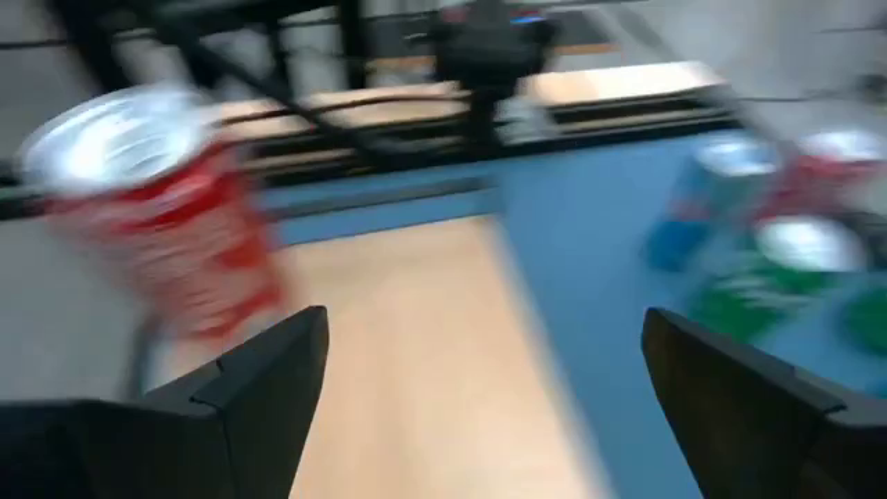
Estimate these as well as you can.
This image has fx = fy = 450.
### Left or right in the image: which way should the small blue can at (735, 165) be moved to line up with the gripper?
(A) right
(B) left
B

### Is the green can at (798, 251) within 10 cm of the gripper fingertips along a straight line?
(A) No
(B) Yes
A

### When the green can at (798, 251) is moved to the small blue can at (735, 165), is the motion up or down in the image?
(A) up
(B) down
A

